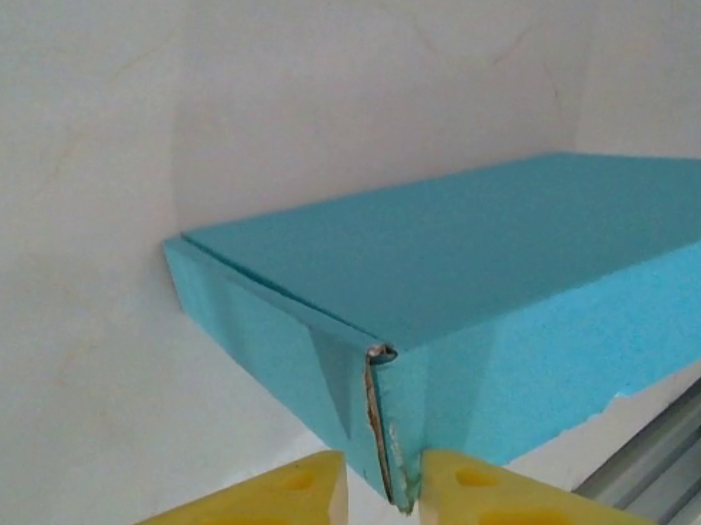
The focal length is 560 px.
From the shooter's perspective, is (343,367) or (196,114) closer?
(343,367)

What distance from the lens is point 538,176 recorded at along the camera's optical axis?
225mm

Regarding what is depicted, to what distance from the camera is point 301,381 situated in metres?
0.120

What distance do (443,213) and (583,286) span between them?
0.246 feet

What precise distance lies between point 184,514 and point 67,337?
130 mm

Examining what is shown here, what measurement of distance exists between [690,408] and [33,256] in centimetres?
35.6

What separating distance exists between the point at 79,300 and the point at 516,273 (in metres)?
0.137

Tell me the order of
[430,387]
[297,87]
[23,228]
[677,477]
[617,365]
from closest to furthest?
[430,387] → [617,365] → [23,228] → [297,87] → [677,477]

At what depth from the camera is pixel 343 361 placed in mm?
100

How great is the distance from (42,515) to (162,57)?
0.154m

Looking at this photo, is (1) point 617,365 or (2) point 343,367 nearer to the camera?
(2) point 343,367

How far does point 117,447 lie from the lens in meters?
0.185

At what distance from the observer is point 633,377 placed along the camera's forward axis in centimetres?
13.1

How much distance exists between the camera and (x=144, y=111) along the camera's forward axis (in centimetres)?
19.4

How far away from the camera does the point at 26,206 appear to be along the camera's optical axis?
0.176 meters

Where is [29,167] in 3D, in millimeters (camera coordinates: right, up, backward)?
(-99, 29, -177)

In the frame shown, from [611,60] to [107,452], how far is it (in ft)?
1.026

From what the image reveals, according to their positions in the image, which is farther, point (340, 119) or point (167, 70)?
point (340, 119)

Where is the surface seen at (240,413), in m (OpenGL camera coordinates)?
(-0.040, -0.055, -0.204)

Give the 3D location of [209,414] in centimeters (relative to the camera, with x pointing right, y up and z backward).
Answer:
(-5.0, -5.4, -19.9)

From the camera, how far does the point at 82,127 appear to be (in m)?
0.184

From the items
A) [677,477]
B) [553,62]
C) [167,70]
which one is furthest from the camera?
[677,477]

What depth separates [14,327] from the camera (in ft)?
0.569
